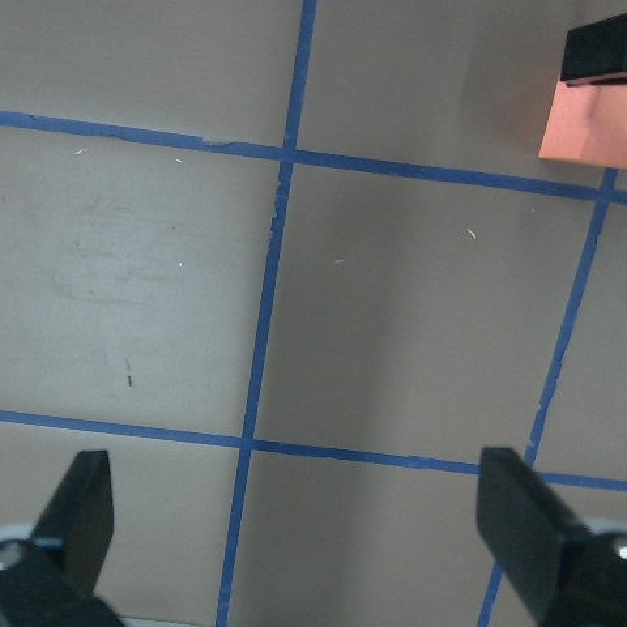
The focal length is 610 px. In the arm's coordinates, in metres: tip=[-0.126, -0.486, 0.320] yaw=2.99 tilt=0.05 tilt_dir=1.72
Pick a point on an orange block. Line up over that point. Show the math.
Orange block: at (597, 124)
Where the gripper would land: (267, 256)
Offset right in the image ≈ 0.209 m
Offset up in the image ≈ 0.091 m
Image right, in the arm's axes = (cos(yaw), sin(yaw)) = (cos(2.99), sin(2.99)) = (-0.989, 0.151)
Image up, in the arm's axes = (-sin(yaw), cos(yaw)) = (-0.151, -0.989)
Move = offset right × image right + offset up × image up = 0.209 × (-0.989, 0.151) + 0.091 × (-0.151, -0.989) = (-0.220, -0.058) m
Goal = tip + move = (-0.126, -0.486) + (-0.220, -0.058) = (-0.346, -0.544) m
Length of the move = √((-0.220)² + (-0.058)²) = 0.228 m
Already lined up (within 0.02 m)? 0.228 ≥ 0.02, so no
